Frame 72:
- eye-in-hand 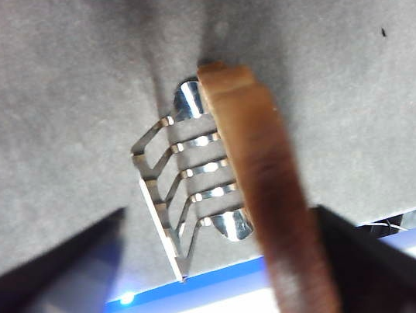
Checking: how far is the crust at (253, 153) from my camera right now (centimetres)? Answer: 9.8 cm
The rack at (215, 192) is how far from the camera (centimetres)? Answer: 24.5 cm
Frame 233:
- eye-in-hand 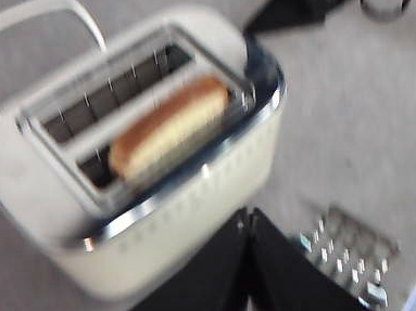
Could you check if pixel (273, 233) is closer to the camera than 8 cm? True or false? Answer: false
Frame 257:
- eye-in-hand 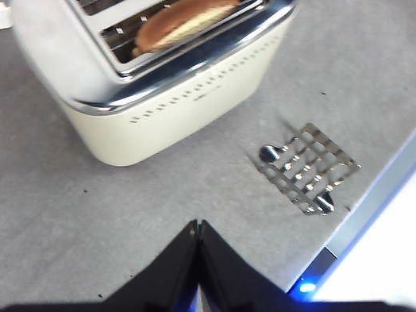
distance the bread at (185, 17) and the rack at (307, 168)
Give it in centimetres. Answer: 26.3 cm
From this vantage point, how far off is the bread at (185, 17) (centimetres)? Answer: 30.3 cm
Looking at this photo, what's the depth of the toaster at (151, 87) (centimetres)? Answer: 28.8 cm
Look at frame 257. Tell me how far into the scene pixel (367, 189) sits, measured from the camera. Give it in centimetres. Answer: 48.2 cm
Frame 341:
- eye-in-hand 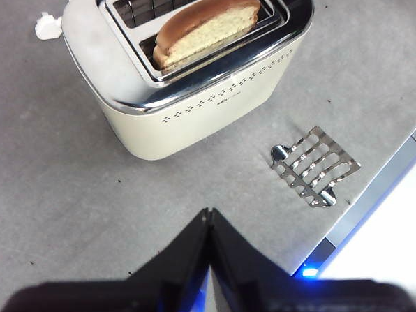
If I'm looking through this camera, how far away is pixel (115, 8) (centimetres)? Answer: 31.6 cm
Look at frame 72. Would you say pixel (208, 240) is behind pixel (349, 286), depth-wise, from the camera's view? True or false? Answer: true
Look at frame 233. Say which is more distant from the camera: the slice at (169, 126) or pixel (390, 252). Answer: pixel (390, 252)
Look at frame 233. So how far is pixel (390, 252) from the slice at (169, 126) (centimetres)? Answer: 29.9 cm
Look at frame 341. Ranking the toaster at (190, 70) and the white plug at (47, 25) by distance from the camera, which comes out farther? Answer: the white plug
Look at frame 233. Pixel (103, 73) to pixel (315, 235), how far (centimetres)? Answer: 28.6 cm
